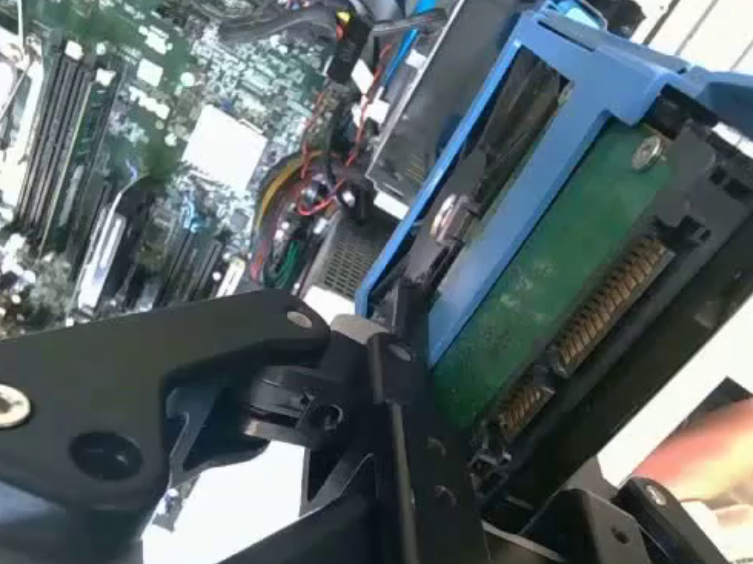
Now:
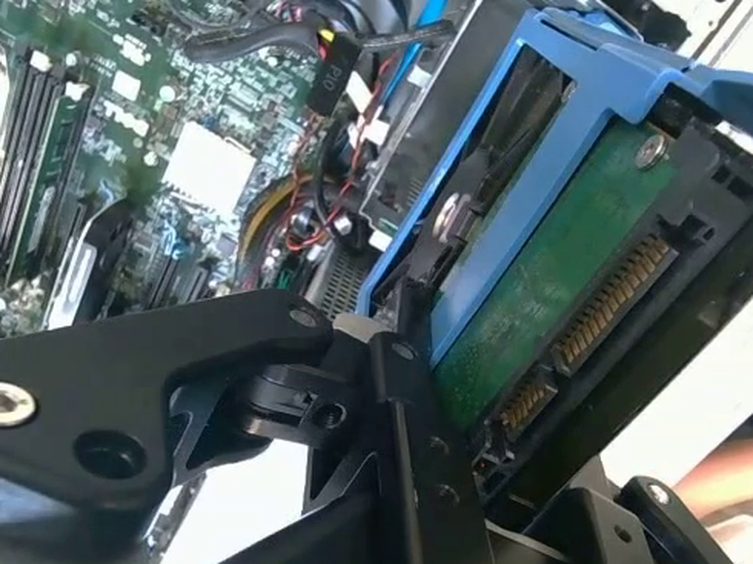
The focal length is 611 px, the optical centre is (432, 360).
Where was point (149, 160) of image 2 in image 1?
[170, 141]
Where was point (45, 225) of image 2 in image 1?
[74, 201]
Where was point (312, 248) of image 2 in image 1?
[319, 220]
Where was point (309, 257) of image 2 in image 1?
[315, 230]
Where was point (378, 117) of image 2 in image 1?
[379, 97]
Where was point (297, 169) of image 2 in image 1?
[306, 146]
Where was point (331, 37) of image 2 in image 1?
[347, 19]
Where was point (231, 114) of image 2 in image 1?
[245, 98]
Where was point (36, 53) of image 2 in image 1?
[70, 43]
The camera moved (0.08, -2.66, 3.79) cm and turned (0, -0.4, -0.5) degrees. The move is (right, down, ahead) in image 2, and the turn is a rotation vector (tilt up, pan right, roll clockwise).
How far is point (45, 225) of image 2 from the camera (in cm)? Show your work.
In image 1: (74, 201)
Lens distortion: small
Without the rotation = (74, 201) rotated by (0, 0.4, 0.5) degrees = (81, 199)
Shift in x = 81 - 45 = 36 px
Pixels from centre = 81 - 432 = -351 px
Depth = (focal length × move right - pixels from centre × move ahead) / shift = (611 × 0.08 - (-351) × 3.79) / 36 = (48.88 - (-1330.29)) / 36 = 1379.17 / 36 = 38.3 cm
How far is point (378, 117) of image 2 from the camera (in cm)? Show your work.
In image 1: (379, 97)
Lens distortion: small
Without the rotation = (379, 97) rotated by (0, 0.4, 0.5) degrees = (386, 97)
Shift in y = 97 - 117 = -20 px
Pixels from centre = 97 - 360 = -263 px
Depth = (focal length × move down - pixels from centre × move ahead) / shift = (611 × (-2.66) - (-263) × 3.79) / (-20) = (-1625.26 - (-996.77)) / (-20) = -628.49 / (-20) = 31.4 cm
